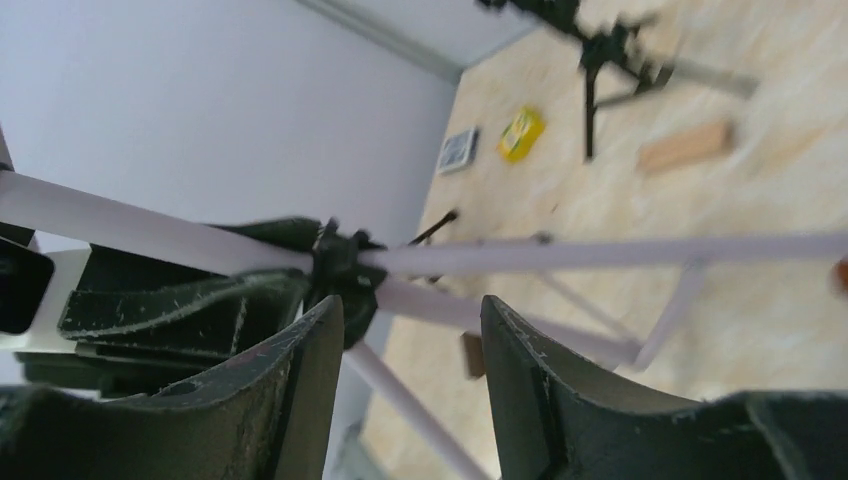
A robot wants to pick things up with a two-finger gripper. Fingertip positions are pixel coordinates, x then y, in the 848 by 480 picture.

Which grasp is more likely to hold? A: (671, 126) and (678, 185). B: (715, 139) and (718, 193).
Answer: A

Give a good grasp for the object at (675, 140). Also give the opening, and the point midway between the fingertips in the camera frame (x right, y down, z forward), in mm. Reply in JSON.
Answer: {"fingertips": [[684, 177], [686, 128]], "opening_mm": 47, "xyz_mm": [223, -78, 367]}

